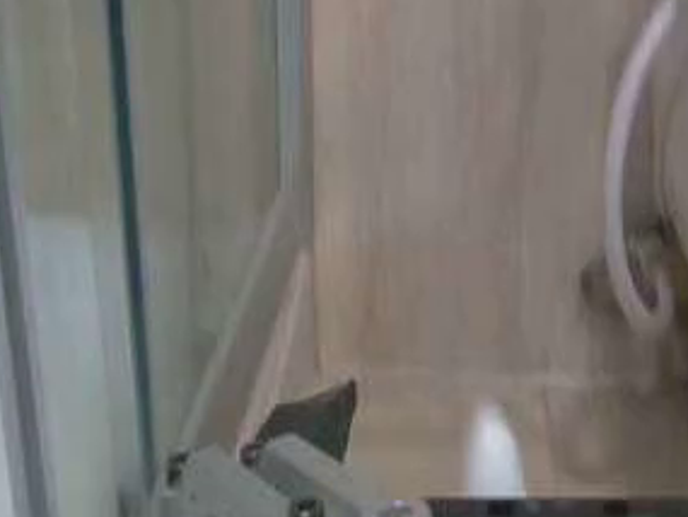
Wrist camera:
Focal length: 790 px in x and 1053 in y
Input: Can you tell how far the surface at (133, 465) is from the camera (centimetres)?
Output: It's about 51.5 centimetres away.
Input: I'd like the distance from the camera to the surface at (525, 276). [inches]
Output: It's 35.2 inches away.
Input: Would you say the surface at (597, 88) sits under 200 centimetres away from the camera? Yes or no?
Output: Yes.
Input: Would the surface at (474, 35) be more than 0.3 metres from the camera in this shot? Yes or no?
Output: Yes.
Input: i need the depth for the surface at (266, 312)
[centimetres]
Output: It's roughly 74.0 centimetres from the lens.
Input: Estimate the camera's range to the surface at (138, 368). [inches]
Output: The surface at (138, 368) sits about 19.9 inches away.
